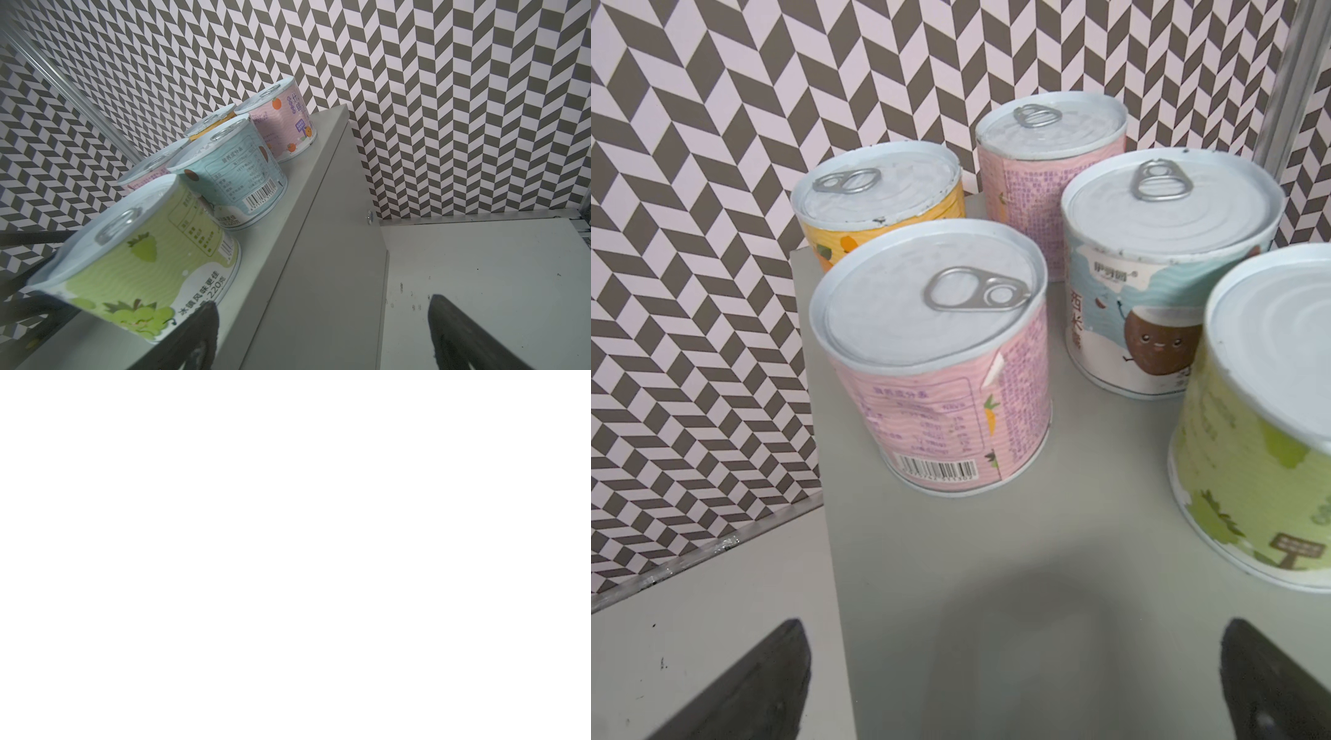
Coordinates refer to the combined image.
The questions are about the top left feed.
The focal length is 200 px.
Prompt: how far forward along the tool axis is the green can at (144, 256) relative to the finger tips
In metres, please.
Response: 0.009

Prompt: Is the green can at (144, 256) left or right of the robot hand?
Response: left

